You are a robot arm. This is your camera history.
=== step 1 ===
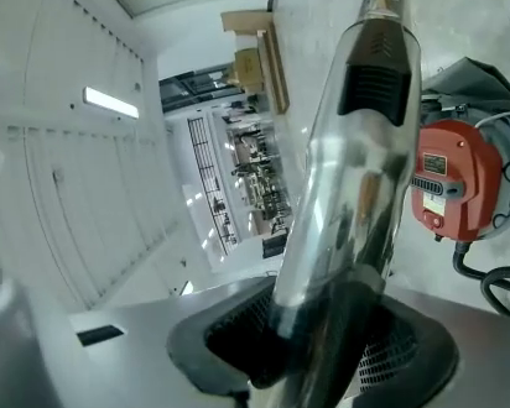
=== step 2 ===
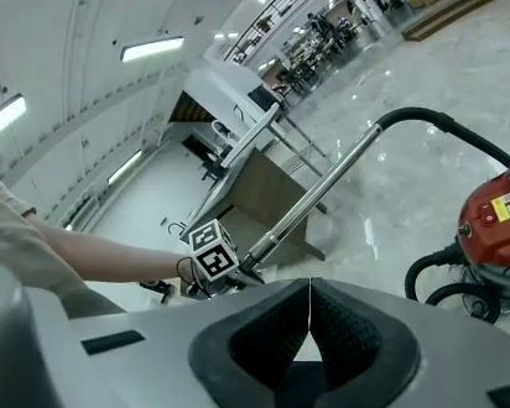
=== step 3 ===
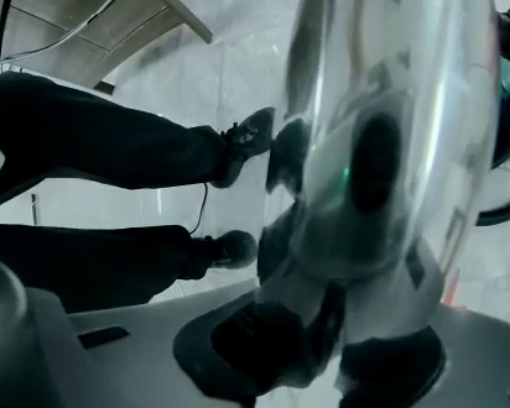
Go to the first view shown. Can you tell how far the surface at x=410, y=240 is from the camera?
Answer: Around 87 cm.
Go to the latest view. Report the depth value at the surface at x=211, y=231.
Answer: 63 cm.
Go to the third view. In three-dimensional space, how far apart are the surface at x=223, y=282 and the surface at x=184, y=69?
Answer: approx 81 cm
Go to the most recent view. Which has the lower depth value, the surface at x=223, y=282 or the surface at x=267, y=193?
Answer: That's the surface at x=267, y=193.
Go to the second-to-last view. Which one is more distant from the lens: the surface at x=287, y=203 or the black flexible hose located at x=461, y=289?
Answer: The surface at x=287, y=203, it's more distant.
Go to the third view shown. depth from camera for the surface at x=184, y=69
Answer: 66 cm or so.
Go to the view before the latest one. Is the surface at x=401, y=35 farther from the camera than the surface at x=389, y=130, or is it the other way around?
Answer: the surface at x=401, y=35
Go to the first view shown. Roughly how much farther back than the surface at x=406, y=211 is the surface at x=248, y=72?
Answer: I'd say 315 cm.
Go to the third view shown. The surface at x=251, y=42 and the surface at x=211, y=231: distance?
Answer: approx 65 cm
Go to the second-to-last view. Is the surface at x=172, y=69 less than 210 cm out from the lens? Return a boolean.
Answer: False
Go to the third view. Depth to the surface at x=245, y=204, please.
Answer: It's 56 cm away.
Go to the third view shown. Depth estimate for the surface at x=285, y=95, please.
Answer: It's roughly 48 cm from the lens.
